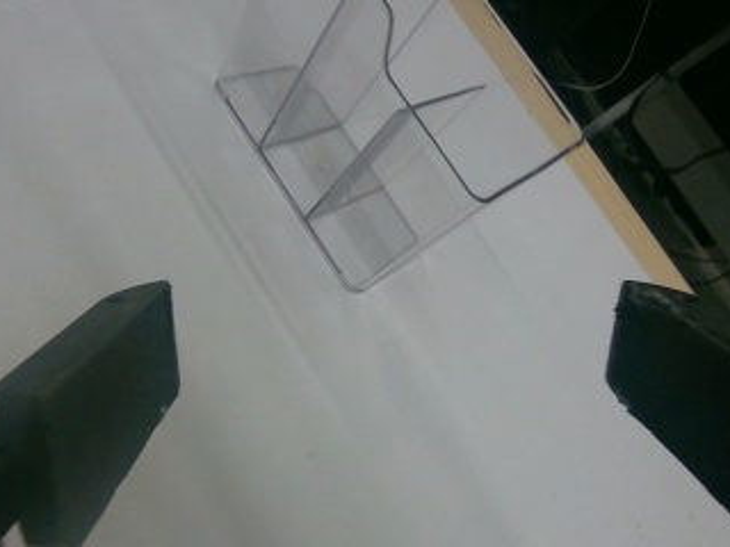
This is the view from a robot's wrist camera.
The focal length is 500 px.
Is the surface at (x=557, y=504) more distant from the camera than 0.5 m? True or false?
False

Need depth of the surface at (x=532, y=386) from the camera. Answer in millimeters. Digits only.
268

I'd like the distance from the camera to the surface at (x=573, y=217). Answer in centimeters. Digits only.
35.8

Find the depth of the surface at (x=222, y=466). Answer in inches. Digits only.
6.8

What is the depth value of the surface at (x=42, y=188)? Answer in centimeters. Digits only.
17.7

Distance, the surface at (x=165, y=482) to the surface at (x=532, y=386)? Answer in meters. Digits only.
0.189

